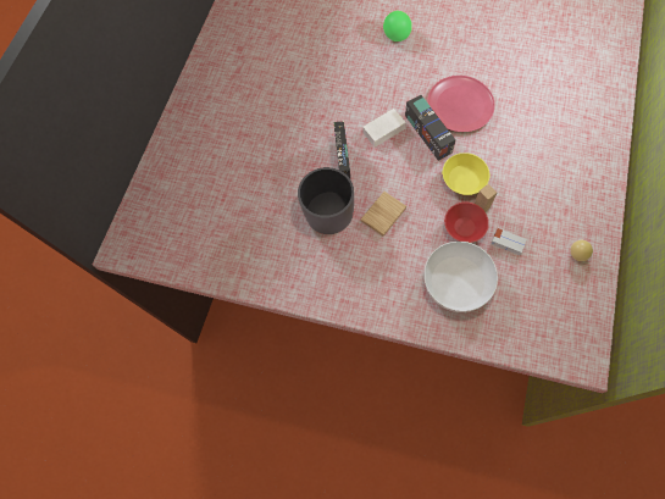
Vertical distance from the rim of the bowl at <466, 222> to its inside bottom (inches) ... 0.9
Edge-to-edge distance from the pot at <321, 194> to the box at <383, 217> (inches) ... 0.7
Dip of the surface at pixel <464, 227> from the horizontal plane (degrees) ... 1
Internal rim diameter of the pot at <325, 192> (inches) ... 3.9
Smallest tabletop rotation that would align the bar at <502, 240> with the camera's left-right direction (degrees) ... 25
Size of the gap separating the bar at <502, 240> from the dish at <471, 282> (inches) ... 1.6
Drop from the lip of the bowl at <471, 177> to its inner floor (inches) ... 0.9
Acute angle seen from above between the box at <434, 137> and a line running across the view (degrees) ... 60
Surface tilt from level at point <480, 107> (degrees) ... 3
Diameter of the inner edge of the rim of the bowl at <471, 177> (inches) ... 3.7
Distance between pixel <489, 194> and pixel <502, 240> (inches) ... 3.9
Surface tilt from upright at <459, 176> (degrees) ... 90
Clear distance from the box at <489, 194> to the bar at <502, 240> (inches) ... 1.8
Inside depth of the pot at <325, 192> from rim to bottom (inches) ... 3.5
